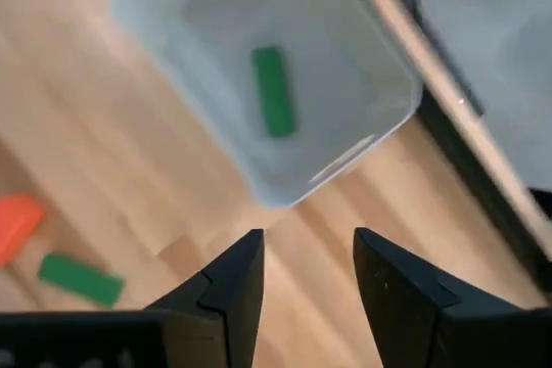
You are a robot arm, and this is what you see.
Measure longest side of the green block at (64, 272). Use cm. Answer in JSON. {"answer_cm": 7.9}
